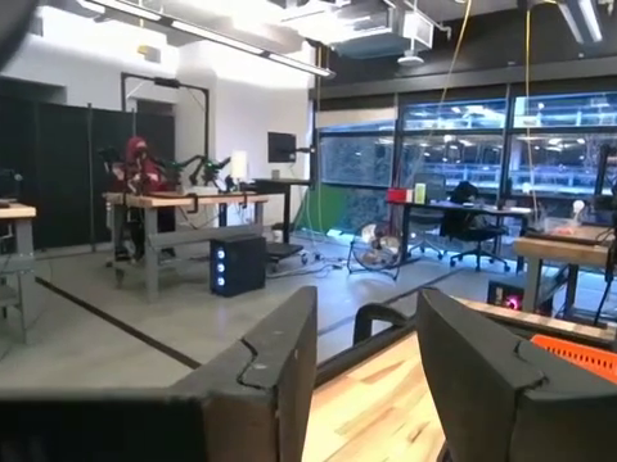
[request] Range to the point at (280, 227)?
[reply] 5.50 meters
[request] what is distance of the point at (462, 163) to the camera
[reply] 4.85 meters
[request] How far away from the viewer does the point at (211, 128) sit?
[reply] 4.97 meters
